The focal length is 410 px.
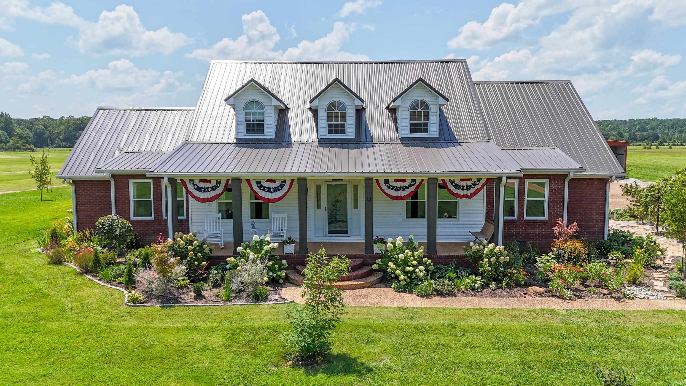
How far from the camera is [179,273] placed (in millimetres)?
11227

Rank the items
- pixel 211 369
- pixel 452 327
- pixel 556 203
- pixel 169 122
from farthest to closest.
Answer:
pixel 169 122, pixel 556 203, pixel 452 327, pixel 211 369

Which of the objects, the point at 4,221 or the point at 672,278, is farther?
the point at 4,221

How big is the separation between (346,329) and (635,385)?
201 inches

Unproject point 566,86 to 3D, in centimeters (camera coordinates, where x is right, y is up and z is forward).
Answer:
(1052, 502, 1936)

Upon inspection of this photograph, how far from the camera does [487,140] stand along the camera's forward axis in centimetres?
1527

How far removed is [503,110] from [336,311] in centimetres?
1329

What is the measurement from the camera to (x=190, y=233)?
1302 centimetres

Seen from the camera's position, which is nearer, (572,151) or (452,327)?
(452,327)

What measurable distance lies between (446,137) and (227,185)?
8.22 m

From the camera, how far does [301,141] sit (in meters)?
15.3

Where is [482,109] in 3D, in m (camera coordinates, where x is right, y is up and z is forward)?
(6.11, 3.65, 18.02)

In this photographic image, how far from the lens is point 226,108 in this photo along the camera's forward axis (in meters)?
16.8

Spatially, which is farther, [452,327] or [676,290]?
[676,290]

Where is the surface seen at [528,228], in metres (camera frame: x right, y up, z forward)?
(6.84, -1.31, 15.17)

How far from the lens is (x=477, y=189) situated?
43.7 ft

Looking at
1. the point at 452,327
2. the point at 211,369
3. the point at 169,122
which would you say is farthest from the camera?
the point at 169,122

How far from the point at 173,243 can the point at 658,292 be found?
14.0 meters

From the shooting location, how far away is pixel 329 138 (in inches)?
605

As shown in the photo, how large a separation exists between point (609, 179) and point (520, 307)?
8.34 metres

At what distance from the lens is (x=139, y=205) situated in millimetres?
15656

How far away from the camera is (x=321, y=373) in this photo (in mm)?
7023

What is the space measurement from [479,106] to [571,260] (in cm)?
718
